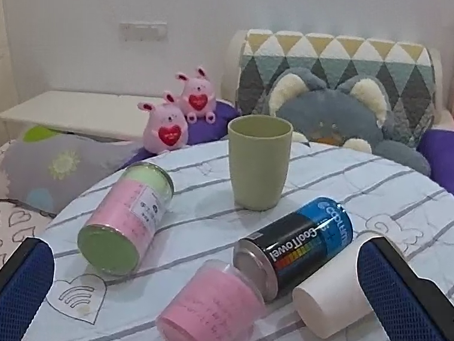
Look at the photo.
In OpenGL-style texture coordinates with v = 0 at the bottom of the image, which has the smaller v, the green cup near column 259, row 141 or the pink cup near column 219, row 304?
(A) the pink cup (B) the green cup

(A) the pink cup

Rotating the picture 90 degrees counterclockwise, which would sit farther right, the pink-green can near column 119, row 231 or the pink cup near column 219, row 304?
(A) the pink-green can (B) the pink cup

(B) the pink cup

If a waterline drawn on the image rose steadily from its bottom edge, which of the green cup near column 259, row 141 or the blue-black can near column 279, row 255 would it reach first?
(A) the green cup (B) the blue-black can

(B) the blue-black can

So that the arms' paths don't cross, which object should the left-hand arm in the image handle, the green cup near column 259, row 141 or the pink-green can near column 119, row 231?
(A) the green cup (B) the pink-green can

(B) the pink-green can

Suppose the pink-green can near column 119, row 231 gets packed so it sits right over the pink cup near column 219, row 304. In the photo, does the pink-green can near column 119, row 231 move left or right?
(A) left (B) right

(B) right

